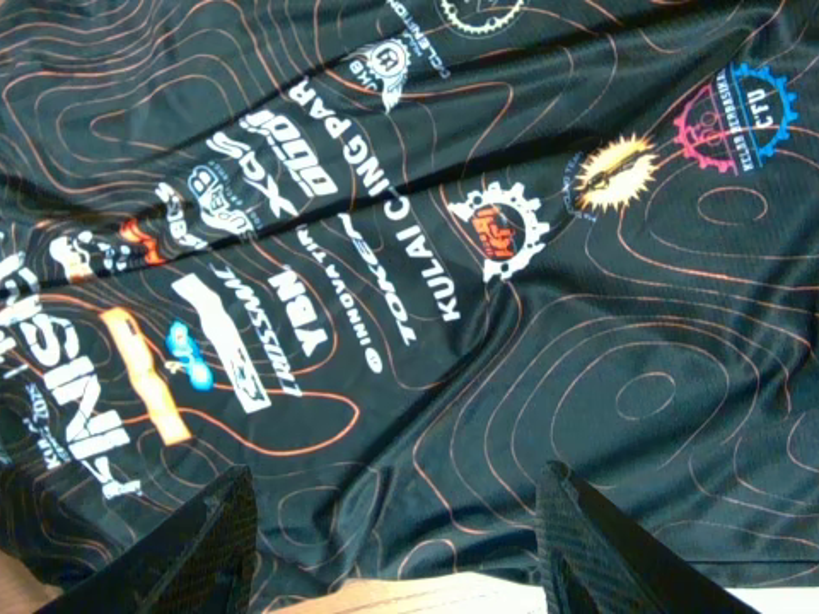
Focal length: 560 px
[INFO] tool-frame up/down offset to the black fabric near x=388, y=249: Down by 0.023 meters
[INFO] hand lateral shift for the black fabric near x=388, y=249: Left by 0.004 meters
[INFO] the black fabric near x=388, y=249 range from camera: 0.290 meters
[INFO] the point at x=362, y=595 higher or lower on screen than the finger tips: Lower
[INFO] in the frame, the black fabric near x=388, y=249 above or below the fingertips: Above
